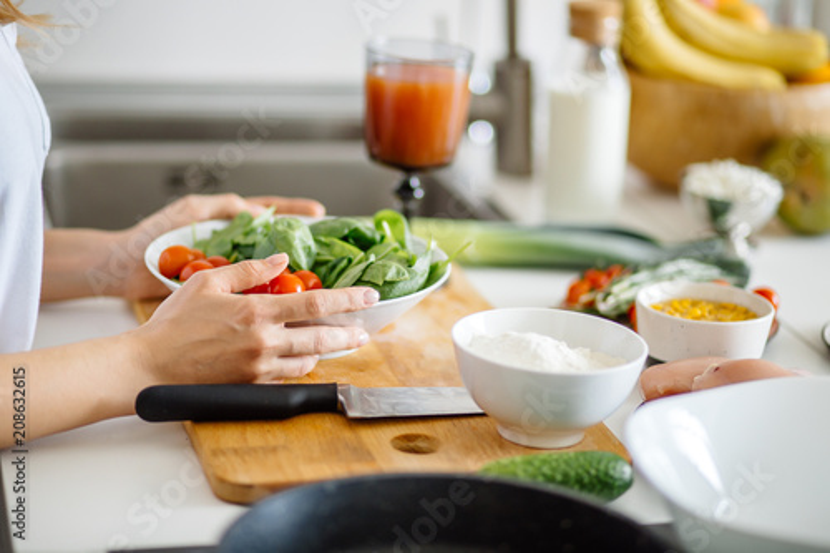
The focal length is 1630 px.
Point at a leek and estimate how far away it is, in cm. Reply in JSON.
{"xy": [565, 244], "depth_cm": 158.2}
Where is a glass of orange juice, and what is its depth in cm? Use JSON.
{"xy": [415, 107], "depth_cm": 152.3}
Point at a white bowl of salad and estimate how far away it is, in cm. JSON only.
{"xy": [314, 259], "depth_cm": 131.3}
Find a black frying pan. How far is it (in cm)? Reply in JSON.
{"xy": [432, 518], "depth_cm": 95.3}
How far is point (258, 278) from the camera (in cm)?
121.7
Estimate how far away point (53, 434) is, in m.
1.173
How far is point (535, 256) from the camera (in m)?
1.586
